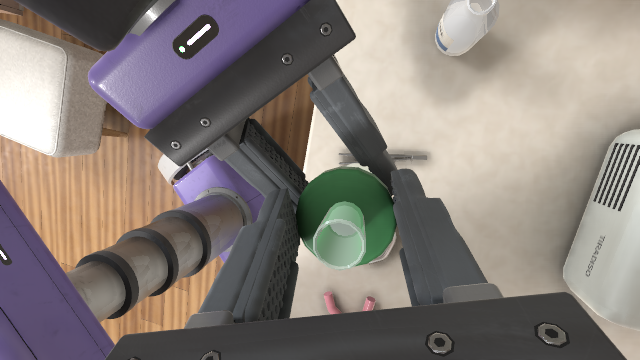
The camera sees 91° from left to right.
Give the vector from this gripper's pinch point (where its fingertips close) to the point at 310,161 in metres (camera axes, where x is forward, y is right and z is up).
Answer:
(0.183, -0.021, 0.032)

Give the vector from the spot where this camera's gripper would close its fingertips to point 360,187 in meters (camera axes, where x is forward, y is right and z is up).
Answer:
(-0.006, 0.008, 0.008)

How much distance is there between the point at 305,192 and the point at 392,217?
1.67 inches

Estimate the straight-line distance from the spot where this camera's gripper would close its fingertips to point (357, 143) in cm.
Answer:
3.1

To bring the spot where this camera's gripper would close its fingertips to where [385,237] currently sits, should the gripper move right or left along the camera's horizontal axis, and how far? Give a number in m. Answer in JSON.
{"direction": "right", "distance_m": 0.020}

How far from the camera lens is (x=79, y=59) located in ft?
3.352

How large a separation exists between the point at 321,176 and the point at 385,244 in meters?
0.044

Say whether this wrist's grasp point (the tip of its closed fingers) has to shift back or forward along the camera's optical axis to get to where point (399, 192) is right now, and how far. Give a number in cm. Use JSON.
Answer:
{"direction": "back", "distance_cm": 2.9}

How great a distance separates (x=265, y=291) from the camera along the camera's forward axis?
9.4 cm

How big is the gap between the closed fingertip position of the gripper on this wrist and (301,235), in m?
0.025

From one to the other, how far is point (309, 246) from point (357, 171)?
0.044 meters

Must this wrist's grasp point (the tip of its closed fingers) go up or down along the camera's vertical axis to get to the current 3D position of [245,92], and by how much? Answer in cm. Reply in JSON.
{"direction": "up", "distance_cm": 4.7}

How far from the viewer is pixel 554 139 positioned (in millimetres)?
283

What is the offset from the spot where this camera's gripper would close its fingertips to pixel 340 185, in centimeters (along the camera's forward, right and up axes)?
(-0.5, -0.2, 0.9)

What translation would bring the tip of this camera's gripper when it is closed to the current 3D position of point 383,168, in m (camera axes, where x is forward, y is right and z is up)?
(0.012, 0.022, 0.018)

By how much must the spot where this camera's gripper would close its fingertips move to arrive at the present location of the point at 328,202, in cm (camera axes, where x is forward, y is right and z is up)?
(-0.3, -0.7, 0.1)

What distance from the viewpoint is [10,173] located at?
1.576 metres

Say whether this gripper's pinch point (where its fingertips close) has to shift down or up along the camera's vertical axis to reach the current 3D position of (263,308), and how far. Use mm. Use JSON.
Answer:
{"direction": "down", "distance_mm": 28}

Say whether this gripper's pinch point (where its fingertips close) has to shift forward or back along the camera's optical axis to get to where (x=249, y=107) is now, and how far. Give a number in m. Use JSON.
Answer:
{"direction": "back", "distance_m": 0.023}

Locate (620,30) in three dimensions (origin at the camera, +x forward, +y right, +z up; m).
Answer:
(0.259, 0.247, 0.123)
